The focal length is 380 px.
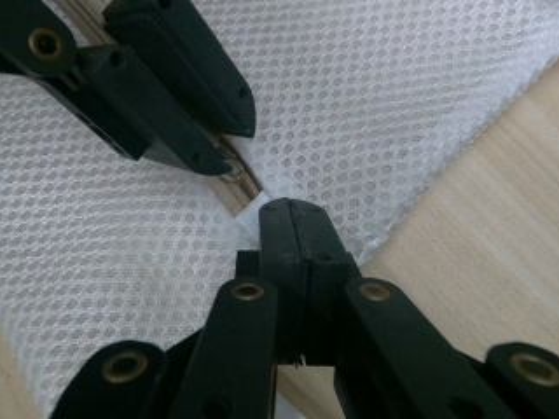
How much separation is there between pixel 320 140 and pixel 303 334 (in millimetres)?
57

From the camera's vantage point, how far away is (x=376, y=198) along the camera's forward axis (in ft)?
0.344

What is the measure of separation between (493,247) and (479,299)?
0.053 feet

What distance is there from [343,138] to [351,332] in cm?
6.2

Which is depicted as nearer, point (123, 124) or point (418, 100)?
point (123, 124)

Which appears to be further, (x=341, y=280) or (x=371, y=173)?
(x=371, y=173)

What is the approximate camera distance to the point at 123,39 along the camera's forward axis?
0.282 feet

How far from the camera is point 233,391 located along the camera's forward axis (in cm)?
4.4

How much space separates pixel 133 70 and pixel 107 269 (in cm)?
5.4

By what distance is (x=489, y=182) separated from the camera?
0.391 feet

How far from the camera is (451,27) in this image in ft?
0.381

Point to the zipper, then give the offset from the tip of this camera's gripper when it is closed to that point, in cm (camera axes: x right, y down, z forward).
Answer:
[243, 185], offset (-1.2, -1.3, -0.8)

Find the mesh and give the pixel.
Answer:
(376, 103)

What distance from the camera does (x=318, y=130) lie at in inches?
4.29

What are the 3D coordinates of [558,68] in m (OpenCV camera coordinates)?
(0.089, -0.045, 0.126)

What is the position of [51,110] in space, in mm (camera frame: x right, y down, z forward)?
(-68, -29, 108)

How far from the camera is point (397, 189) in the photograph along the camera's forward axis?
10.6 cm

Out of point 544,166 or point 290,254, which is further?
point 544,166

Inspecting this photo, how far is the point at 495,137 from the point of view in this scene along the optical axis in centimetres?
12.2
